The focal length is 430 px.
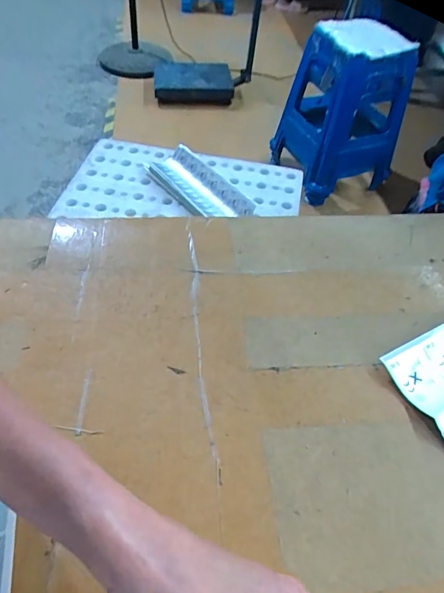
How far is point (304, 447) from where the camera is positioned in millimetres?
329

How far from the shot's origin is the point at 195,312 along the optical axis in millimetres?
400

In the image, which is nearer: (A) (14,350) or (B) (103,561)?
(B) (103,561)

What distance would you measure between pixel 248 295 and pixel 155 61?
98.61 inches

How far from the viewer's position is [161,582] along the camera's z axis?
0.174 metres

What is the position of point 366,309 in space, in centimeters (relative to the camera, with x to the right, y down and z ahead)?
(13.8, 1.3, 41.6)

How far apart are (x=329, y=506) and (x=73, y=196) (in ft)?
3.159

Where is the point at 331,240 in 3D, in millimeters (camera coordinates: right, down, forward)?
(120, -61, 473)

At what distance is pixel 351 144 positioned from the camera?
5.377 feet

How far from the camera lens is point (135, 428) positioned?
12.98 inches

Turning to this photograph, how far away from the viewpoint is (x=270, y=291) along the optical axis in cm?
42.3

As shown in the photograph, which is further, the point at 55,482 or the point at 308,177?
the point at 308,177

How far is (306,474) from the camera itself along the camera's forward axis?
316 mm

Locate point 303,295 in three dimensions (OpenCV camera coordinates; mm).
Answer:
(78, -1, 421)

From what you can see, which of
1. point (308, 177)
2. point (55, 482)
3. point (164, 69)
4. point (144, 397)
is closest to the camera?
point (55, 482)

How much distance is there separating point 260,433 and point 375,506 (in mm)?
94

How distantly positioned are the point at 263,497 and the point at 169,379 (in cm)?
11.6

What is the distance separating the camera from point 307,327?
40.2 centimetres

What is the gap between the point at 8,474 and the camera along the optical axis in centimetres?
22.5

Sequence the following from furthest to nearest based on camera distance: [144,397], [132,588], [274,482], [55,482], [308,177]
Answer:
[308,177]
[144,397]
[274,482]
[55,482]
[132,588]

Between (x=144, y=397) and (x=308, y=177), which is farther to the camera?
(x=308, y=177)

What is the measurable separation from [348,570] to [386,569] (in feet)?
0.082

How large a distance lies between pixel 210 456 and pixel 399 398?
164 millimetres
